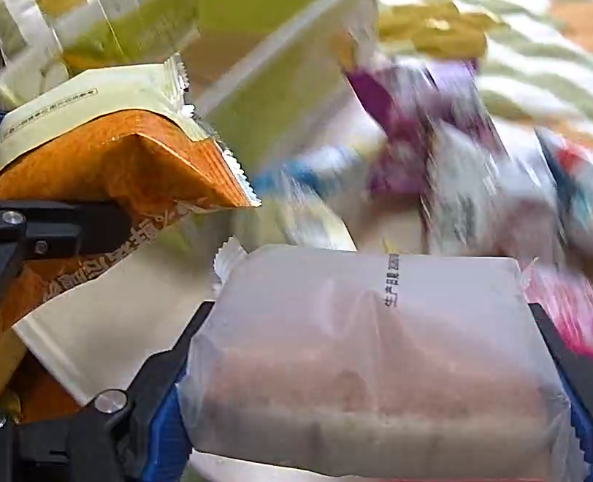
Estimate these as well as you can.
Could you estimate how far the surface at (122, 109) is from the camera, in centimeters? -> 12.9 cm
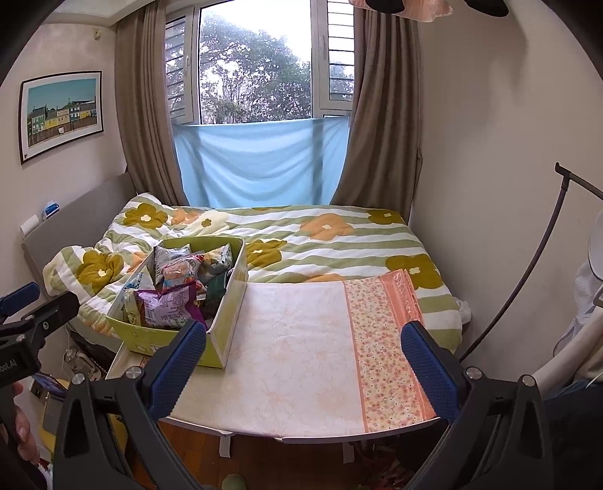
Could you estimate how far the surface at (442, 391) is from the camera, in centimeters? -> 7.6 cm
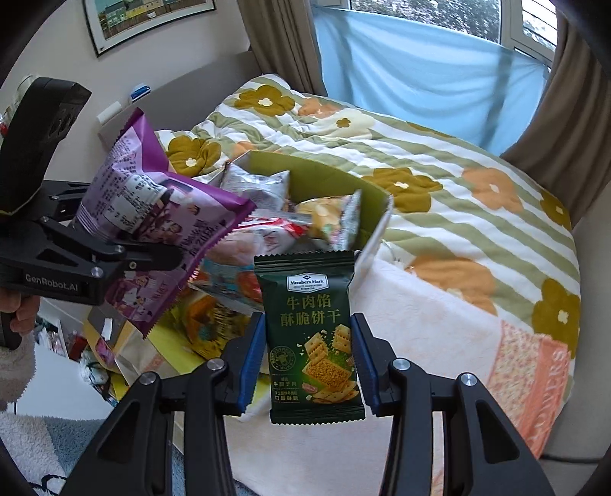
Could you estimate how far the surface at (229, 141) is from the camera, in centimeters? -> 84.3 cm
